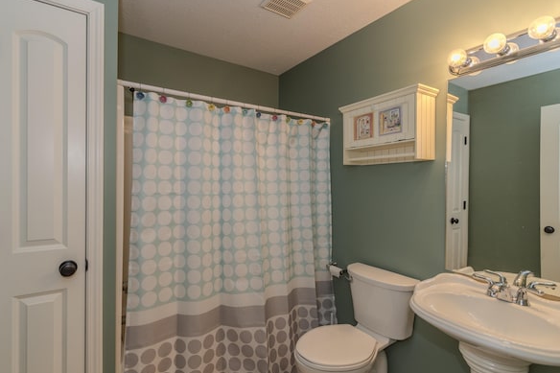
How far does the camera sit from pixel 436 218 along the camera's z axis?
1.55 metres

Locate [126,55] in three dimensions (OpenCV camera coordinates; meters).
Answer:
(-1.18, -1.00, 2.04)

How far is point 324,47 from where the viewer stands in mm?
2214

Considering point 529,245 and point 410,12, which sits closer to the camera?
point 529,245

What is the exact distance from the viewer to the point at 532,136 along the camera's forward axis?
1233 millimetres

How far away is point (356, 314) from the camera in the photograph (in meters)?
1.77

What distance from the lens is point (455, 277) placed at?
1.43 m

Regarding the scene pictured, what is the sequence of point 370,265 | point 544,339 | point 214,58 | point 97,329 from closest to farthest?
point 544,339 < point 97,329 < point 370,265 < point 214,58

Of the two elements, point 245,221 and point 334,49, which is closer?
point 245,221

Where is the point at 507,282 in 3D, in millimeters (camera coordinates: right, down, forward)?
(1049, 441, 1260)

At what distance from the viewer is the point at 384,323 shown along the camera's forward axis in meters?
1.61

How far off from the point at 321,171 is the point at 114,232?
1.48 m

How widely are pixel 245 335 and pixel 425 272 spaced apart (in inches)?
45.9

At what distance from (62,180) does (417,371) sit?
2.17 m

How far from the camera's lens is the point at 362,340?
156 centimetres

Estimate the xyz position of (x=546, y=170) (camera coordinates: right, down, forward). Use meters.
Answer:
(1.16, -0.07, 1.19)

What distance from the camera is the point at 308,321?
2.05 m

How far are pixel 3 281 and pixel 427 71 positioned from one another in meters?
2.30

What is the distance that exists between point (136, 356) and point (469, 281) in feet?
5.82

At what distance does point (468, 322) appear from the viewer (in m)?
1.20

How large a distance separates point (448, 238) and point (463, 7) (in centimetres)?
124

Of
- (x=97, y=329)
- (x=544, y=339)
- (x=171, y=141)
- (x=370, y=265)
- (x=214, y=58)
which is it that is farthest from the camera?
(x=214, y=58)

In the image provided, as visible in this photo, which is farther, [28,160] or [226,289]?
[226,289]
